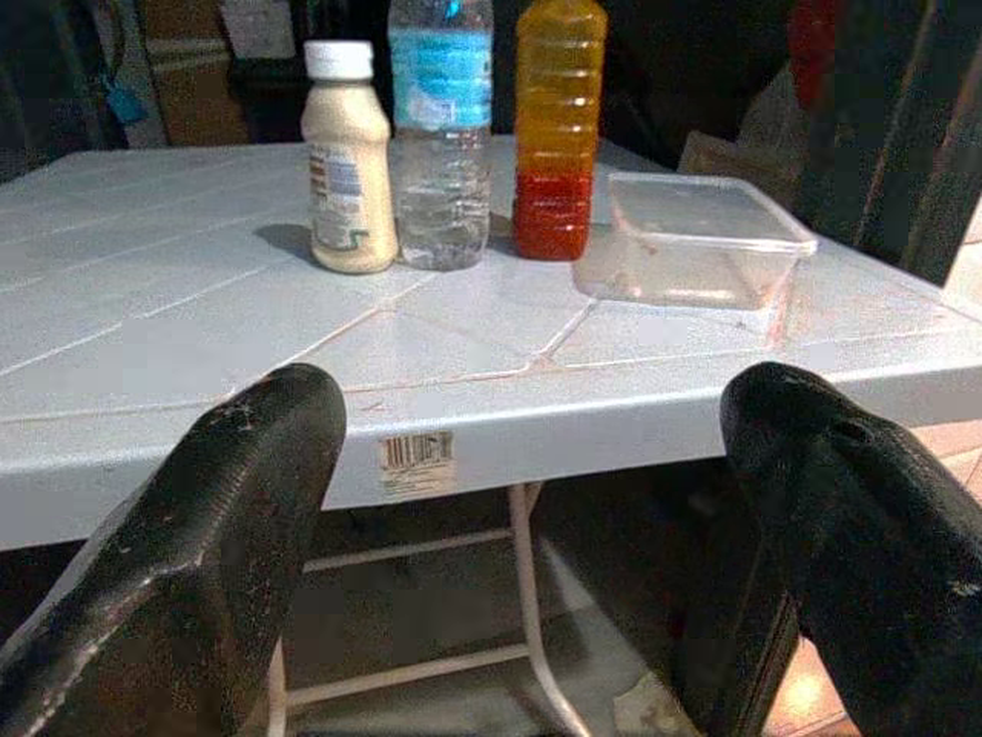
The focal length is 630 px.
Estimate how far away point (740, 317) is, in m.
0.367
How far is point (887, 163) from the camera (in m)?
0.480
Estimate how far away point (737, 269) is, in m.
0.369
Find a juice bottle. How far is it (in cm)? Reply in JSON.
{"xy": [560, 31], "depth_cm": 37.4}
